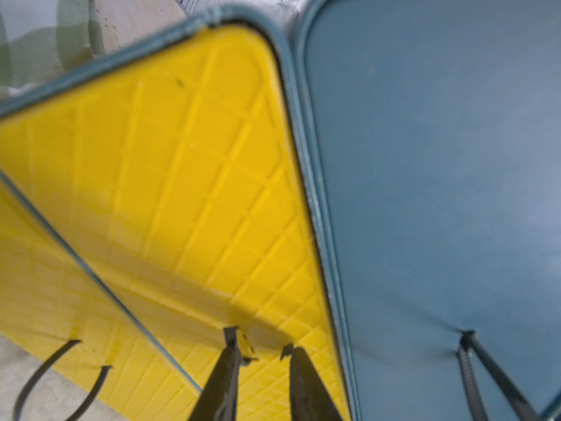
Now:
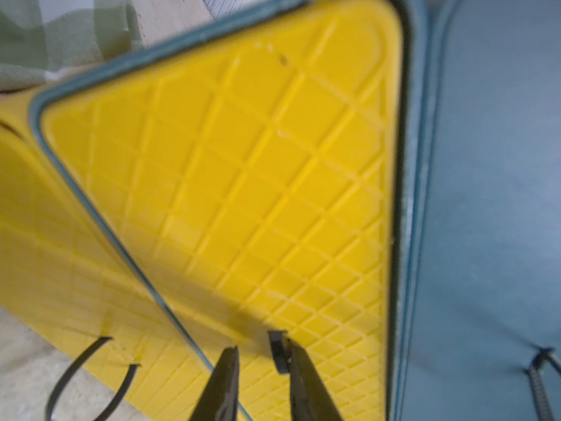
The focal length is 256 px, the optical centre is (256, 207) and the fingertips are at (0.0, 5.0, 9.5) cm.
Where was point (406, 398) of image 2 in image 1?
[360, 386]
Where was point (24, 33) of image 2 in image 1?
out of view
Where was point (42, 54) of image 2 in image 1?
[6, 71]
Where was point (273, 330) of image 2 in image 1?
[227, 326]
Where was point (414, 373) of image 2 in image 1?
[360, 361]
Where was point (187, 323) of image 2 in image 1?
[148, 322]
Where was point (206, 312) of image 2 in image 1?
[163, 312]
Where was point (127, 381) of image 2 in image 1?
[99, 383]
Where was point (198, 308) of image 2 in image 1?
[155, 308]
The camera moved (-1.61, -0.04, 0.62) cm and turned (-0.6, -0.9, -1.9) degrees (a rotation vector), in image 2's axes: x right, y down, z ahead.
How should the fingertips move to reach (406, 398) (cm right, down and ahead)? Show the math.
In image 1: (360, 386)
Lens distortion: small
Without the rotation = (360, 386) rotated by (0.6, 0.9, 1.9) degrees = (358, 387)
Disparity in x = 358 - 406 = -48 px
Pixels from centre = 358 - 256 = 102 px
Depth = (focal length × move right - pixels from centre × move ahead) / disparity = (256 × (-1.61) - 102 × 0.62) / (-48) = (-412.16 - 63.24) / (-48) = -475.4 / (-48) = 9.9 cm
Right of the camera ≈ 5.8 cm
Down from the camera ≈ 6.9 cm
From the fingertips = (right, down, depth) - fingertips = (5.8, 6.9, 9.9) - (0.0, 5.0, 9.5) = (5.8, 1.9, 0.4) cm
Would the fingertips close on that exact spot? no
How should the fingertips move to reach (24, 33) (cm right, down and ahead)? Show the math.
In image 1: out of view, so can't triangulate
Depth ≈ 10.7 cm
Right of the camera ≈ -9.7 cm
Down from the camera ≈ -6.8 cm
From the fingertips = (right, down, depth) - fingertips = (-9.7, -6.8, 10.7) - (0.0, 5.0, 9.5) = (-9.7, -11.8, 1.2) cm
Would the fingertips close on that exact spot? no
